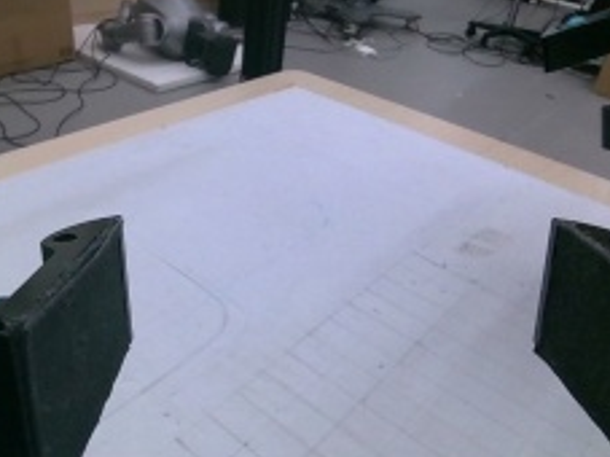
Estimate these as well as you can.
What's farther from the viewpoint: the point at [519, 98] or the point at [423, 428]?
the point at [519, 98]
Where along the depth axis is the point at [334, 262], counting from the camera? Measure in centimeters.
39.3cm
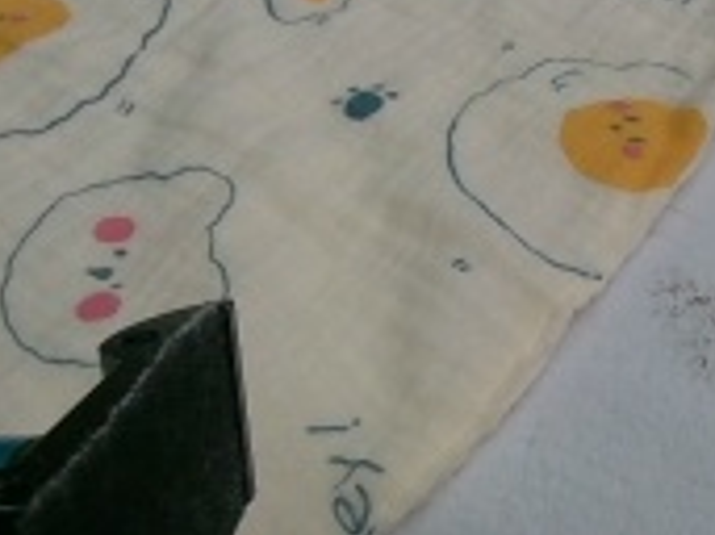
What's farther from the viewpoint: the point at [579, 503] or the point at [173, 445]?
the point at [579, 503]
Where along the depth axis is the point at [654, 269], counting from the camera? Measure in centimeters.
17.9cm
